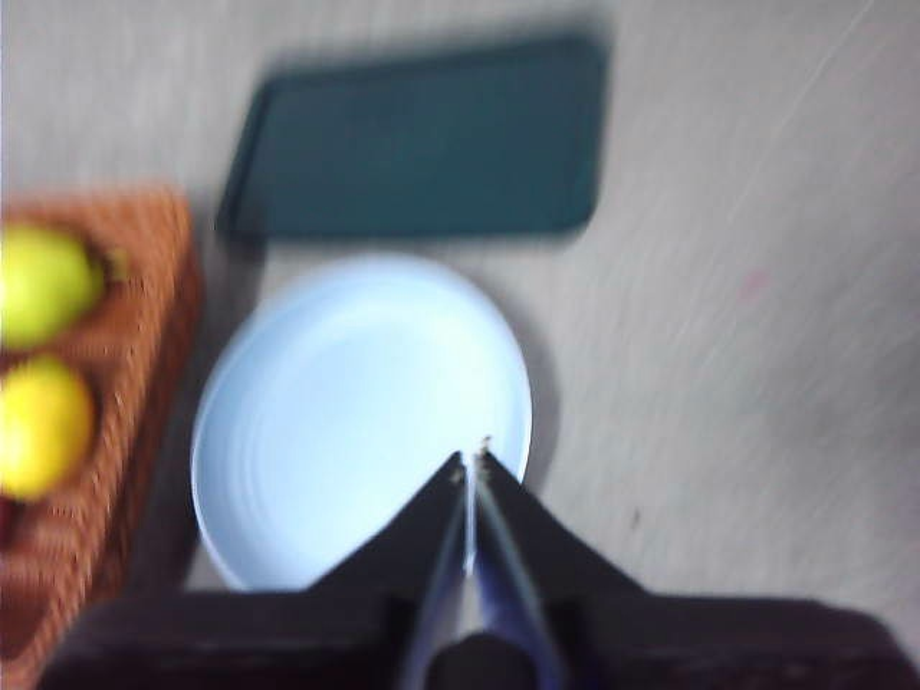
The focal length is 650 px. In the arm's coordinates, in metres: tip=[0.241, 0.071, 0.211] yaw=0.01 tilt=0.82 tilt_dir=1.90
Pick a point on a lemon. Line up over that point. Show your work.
Lemon: at (45, 426)
Spot straight below the gripper: (607, 570)
Offset right in the image ~ -0.321 m
Offset up in the image ~ 0.081 m
Image right, in the arm's axes = (cos(yaw), sin(yaw)) = (cos(0.01), sin(0.01)) = (1.000, 0.010)
Image up, in the arm's axes = (-sin(yaw), cos(yaw)) = (-0.010, 1.000)
Move = offset right * image right + offset up * image up = -0.321 * (1.000, 0.010) + 0.081 * (-0.010, 1.000) = (-0.322, 0.078) m
New position = tip + move = (0.241, 0.071) + (-0.322, 0.078) = (-0.081, 0.149) m
Distance to move = sqrt((-0.322)**2 + 0.078**2) = 0.331 m
Lined up already (within 0.02 m)? 0.331 >= 0.02, so no
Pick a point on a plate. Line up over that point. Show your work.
Plate: at (354, 417)
Spot straight below the gripper: (607, 570)
Offset right in the image ~ -0.138 m
Offset up in the image ~ 0.083 m
Image right, in the arm's axes = (cos(yaw), sin(yaw)) = (cos(0.01), sin(0.01)) = (1.000, 0.010)
Image up, in the arm's axes = (-sin(yaw), cos(yaw)) = (-0.010, 1.000)
Move = offset right * image right + offset up * image up = -0.138 * (1.000, 0.010) + 0.083 * (-0.010, 1.000) = (-0.139, 0.082) m
New position = tip + move = (0.241, 0.071) + (-0.139, 0.082) = (0.102, 0.153) m
Distance to move = sqrt((-0.139)**2 + 0.082**2) = 0.161 m
Lined up already (within 0.02 m)? 0.161 >= 0.02, so no
